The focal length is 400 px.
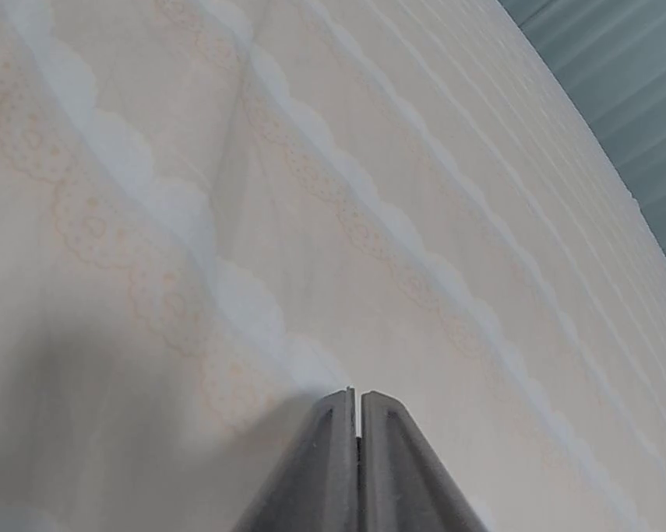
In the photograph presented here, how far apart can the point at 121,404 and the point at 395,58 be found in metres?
0.24

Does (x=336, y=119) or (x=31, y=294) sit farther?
(x=336, y=119)

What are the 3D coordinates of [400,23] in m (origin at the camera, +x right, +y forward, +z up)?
(0.052, 0.277, 0.188)

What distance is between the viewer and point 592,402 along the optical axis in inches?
9.07

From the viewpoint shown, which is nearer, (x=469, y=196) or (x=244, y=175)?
(x=244, y=175)

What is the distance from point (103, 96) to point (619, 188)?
996 millimetres

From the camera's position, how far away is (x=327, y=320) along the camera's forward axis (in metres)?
0.13

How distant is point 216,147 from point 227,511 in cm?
10.2

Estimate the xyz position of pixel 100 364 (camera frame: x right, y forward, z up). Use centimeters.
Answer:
(-5.0, 8.2, -2.3)

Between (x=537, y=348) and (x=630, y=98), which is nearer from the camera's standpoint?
(x=537, y=348)

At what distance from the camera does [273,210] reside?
129 millimetres

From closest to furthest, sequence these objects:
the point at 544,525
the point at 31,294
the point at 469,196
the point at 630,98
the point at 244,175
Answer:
the point at 31,294 < the point at 244,175 < the point at 544,525 < the point at 469,196 < the point at 630,98

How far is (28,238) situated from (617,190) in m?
0.93

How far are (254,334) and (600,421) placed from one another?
244 millimetres

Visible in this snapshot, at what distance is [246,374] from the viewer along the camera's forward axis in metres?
0.10

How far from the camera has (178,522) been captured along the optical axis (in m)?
0.08

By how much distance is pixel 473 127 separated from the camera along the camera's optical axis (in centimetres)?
27.5

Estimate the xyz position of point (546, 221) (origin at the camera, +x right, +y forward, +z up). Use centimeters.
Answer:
(16.9, 29.6, 3.2)

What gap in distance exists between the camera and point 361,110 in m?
0.19

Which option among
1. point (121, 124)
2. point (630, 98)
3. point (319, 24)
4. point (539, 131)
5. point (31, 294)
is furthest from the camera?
point (630, 98)

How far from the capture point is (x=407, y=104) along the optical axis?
0.724 ft

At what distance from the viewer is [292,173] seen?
14.1 cm

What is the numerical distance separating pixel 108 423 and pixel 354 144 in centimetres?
14.0
